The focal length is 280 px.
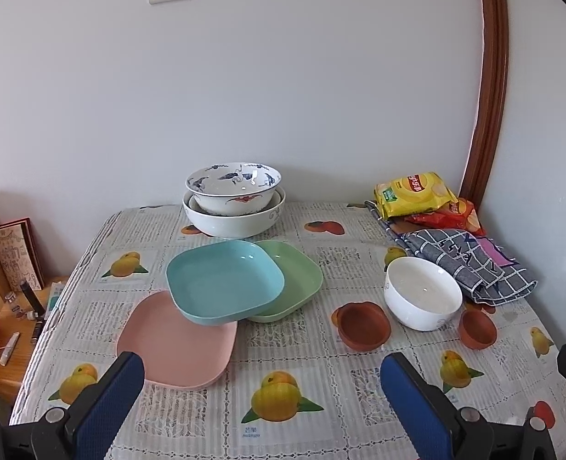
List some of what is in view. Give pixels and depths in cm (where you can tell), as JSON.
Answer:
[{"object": "blue square plate", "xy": [223, 281], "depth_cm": 37.7}, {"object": "pink plate", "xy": [180, 344], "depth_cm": 30.8}, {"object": "larger white bowl", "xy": [235, 220], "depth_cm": 45.9}, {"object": "table", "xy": [285, 451], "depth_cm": 21.3}, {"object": "green plate", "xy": [294, 276], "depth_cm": 42.5}, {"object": "folded checked cloth", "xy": [469, 262]}]

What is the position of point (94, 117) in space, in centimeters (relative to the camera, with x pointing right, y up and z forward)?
(-41.8, 27.9, 50.7)

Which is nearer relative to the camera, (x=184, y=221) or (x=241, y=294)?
(x=241, y=294)

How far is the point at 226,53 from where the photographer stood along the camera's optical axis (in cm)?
50.6

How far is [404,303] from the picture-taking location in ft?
1.072

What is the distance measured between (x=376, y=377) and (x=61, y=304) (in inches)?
19.06

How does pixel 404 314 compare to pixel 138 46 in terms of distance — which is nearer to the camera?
pixel 404 314

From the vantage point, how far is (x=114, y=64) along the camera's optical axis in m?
0.462

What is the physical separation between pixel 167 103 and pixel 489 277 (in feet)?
2.419

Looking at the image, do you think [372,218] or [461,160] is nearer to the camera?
[372,218]

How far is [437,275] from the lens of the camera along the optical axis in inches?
15.51

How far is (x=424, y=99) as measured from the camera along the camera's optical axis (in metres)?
0.605

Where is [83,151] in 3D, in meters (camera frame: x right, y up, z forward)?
(-0.464, 0.209, 0.534)

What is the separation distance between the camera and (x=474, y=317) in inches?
13.79

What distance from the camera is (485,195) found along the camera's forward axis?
0.687 metres

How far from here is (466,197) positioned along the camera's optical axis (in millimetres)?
731

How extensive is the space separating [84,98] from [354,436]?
78.4 centimetres

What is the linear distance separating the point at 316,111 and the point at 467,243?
1.399 feet
